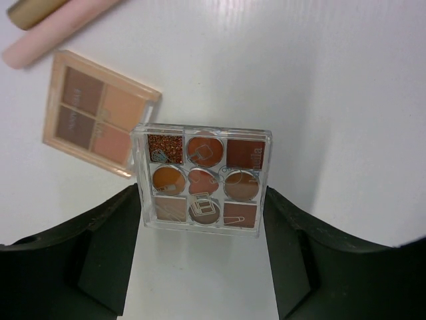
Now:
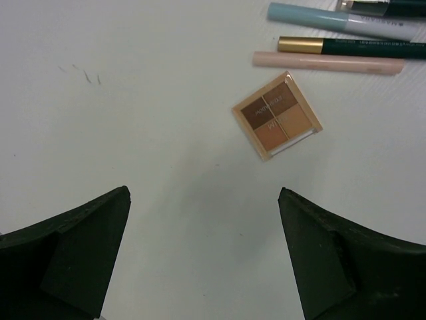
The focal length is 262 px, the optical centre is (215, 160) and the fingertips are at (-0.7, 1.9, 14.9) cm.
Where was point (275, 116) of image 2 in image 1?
[94, 117]
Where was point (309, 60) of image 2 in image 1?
[64, 16]
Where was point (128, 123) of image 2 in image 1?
out of view
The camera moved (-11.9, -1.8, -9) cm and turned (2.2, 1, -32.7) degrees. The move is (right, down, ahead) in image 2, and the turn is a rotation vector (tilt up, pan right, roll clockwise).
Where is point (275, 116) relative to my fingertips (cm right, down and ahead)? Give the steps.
Same point in image 1: (94, 117)
Lens distortion: small
Corrected for the turn = (94, 117) rotated by (-2.2, -1, 32.7) degrees = (130, 67)
Disparity in x = 130 - 275 = -145 px
Pixels from centre = 130 - 215 = -85 px
Depth = (focal length * move right - pixels from centre * move ahead) / disparity = (262 * (-11.9) - (-85) * (-9)) / (-145) = (-3117.8 - 765) / (-145) = -3882.8 / (-145) = 26.8 cm
Right of the camera = (x - centre x) * depth / focal length = (275 - 215) * 26.8 / 262 = 6.1 cm
Down from the camera = (y - centre y) * depth / focal length = (116 - 160) * 26.8 / 262 = -4.5 cm
From the fingertips = (right, down, depth) - fingertips = (6.1, -4.5, 26.8) - (-0.7, 1.9, 14.9) = (6.8, -6.4, 11.9) cm
Between the fingers? no
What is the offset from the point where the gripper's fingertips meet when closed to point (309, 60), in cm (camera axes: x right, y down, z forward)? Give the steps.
Same point in image 1: (64, 16)
Lens distortion: small
Corrected for the turn = (64, 16) rotated by (-2.2, -1, 32.7) degrees = (160, -31)
Disparity in x = 160 - 309 = -149 px
Pixels from centre = 160 - 215 = -55 px
Depth = (focal length * move right - pixels from centre * move ahead) / disparity = (262 * (-11.9) - (-55) * (-9)) / (-149) = (-3117.8 - 495) / (-149) = -3612.8 / (-149) = 24.2 cm
Right of the camera = (x - centre x) * depth / focal length = (309 - 215) * 24.2 / 262 = 8.7 cm
Down from the camera = (y - centre y) * depth / focal length = (60 - 160) * 24.2 / 262 = -9.2 cm
From the fingertips = (right, down, depth) - fingertips = (8.7, -9.2, 24.2) - (-0.7, 1.9, 14.9) = (9.4, -11.1, 9.3) cm
Between the fingers? no
